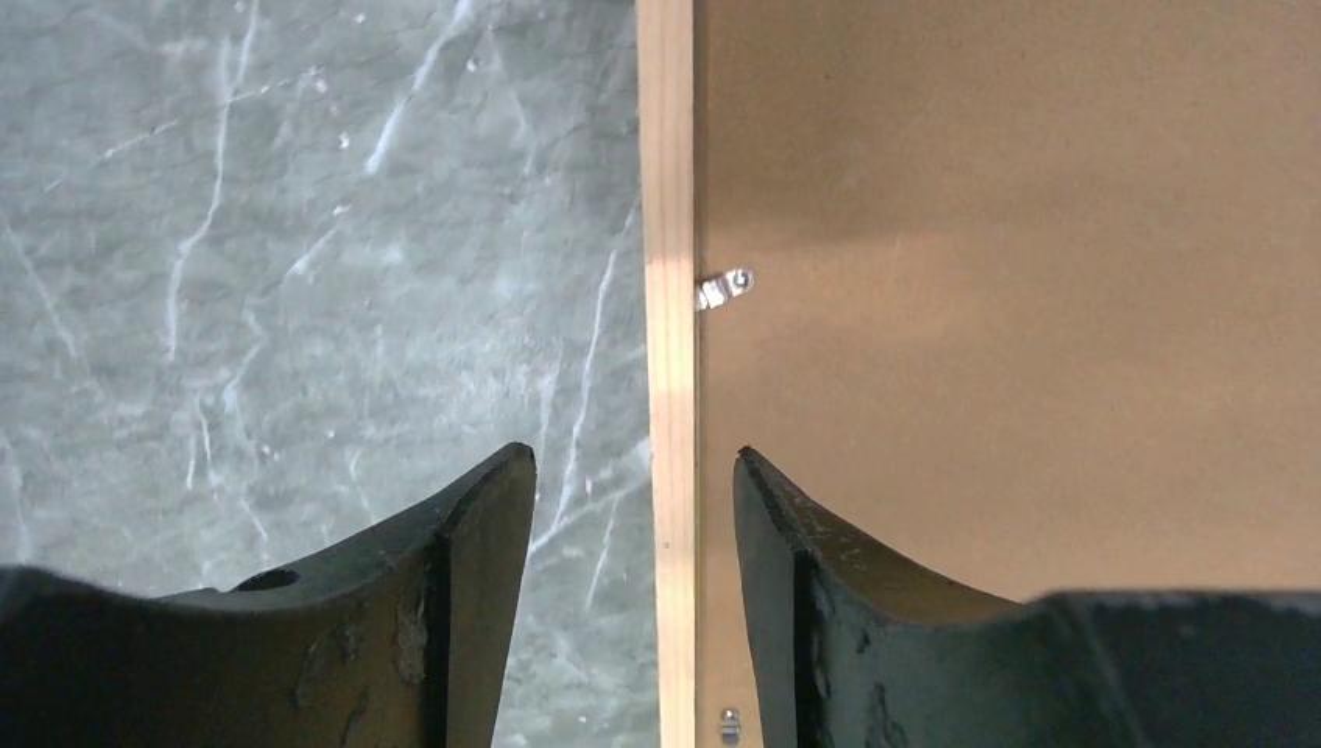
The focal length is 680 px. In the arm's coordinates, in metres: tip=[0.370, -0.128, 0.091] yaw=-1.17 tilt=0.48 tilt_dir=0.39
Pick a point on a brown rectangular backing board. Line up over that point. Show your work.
Brown rectangular backing board: pixel (1011, 178)
Spot straight below the gripper: (641, 332)
Offset right in the picture ≈ 0.110 m
Offset up in the picture ≈ 0.051 m
Picture right, in the arm's axes = (cos(yaw), sin(yaw)) = (cos(-1.17), sin(-1.17)) = (0.390, -0.921)
Picture up, in the arm's axes = (-sin(yaw), cos(yaw)) = (0.921, 0.390)
Move = offset right × picture right + offset up × picture up = 0.110 × (0.390, -0.921) + 0.051 × (0.921, 0.390) = (0.090, -0.081) m
Goal = tip + move = (0.370, -0.128) + (0.090, -0.081) = (0.460, -0.209) m
Length of the move = √(0.090² + (-0.081)²) = 0.121 m
Lined up before moving (within 0.02 m)? 0.121 ≥ 0.02, so no
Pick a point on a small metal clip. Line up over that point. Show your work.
Small metal clip: pixel (731, 284)
Spot straight below the gripper: (641, 332)
Offset right in the picture ≈ 0.028 m
Offset up in the picture ≈ 0.018 m
Picture right, in the arm's axes = (cos(yaw), sin(yaw)) = (cos(-1.17), sin(-1.17)) = (0.390, -0.921)
Picture up, in the arm's axes = (-sin(yaw), cos(yaw)) = (0.921, 0.390)
Move = offset right × picture right + offset up × picture up = 0.028 × (0.390, -0.921) + 0.018 × (0.921, 0.390) = (0.027, -0.019) m
Goal = tip + move = (0.370, -0.128) + (0.027, -0.019) = (0.397, -0.147) m
Length of the move = √(0.027² + (-0.019)²) = 0.033 m
Lined up before moving (within 0.02 m)? 0.033 ≥ 0.02, so no
